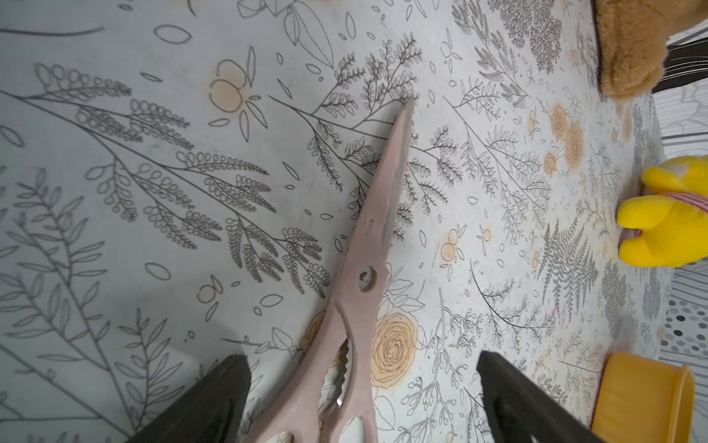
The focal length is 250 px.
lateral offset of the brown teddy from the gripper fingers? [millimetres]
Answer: right: 259
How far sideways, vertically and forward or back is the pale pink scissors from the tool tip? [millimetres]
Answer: right: 1, up: 12 and forward: 29
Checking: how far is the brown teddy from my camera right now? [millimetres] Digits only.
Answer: 230
